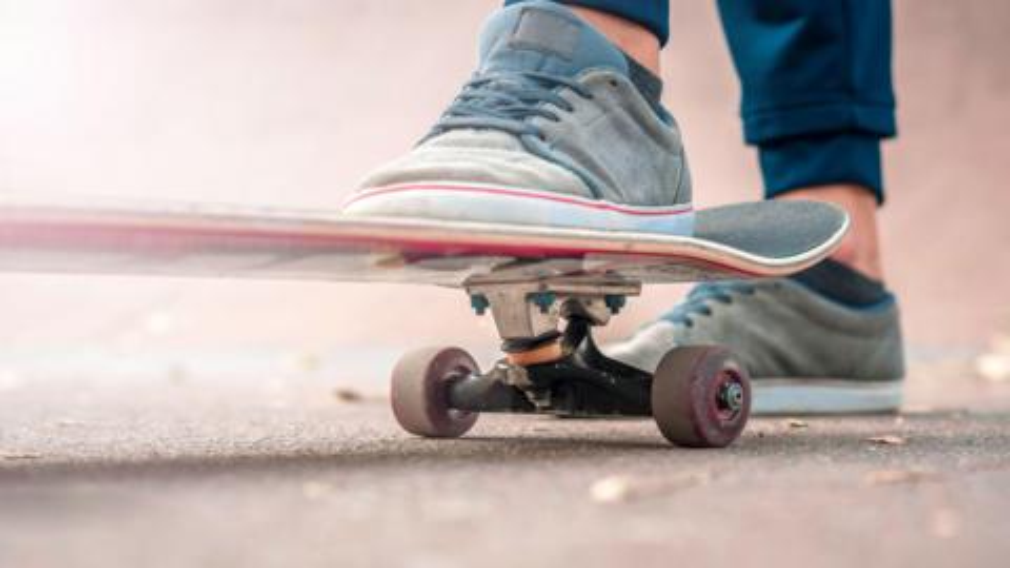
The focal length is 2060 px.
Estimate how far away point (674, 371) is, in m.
1.172
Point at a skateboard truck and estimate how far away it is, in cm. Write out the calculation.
Pixel: (571, 369)
Edge pixels: (402, 360), (748, 386)
Apparent size = sqrt((748 - 402)^2 + (386 - 360)^2) = 347 px
Real size: about 20.7 cm
Depth = focal length * real size / apparent size = 2060 * 20.7 / 347 = 122.9 cm
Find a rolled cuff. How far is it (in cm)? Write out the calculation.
Pixel: (819, 120)
Edge pixels: (743, 125), (893, 116)
Apparent size = sqrt((893 - 743)^2 + (125 - 116)^2) = 150 px
Real size: about 11.1 cm
Depth = focal length * real size / apparent size = 2060 * 11.1 / 150 = 152.4 cm
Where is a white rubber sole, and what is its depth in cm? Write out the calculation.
Pixel: (516, 209)
Edge pixels: (352, 196), (693, 221)
Apparent size = sqrt((693 - 352)^2 + (221 - 196)^2) = 342 px
Real size: about 18.5 cm
Depth = focal length * real size / apparent size = 2060 * 18.5 / 342 = 111.4 cm
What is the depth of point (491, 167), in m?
1.126
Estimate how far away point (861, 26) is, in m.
1.514
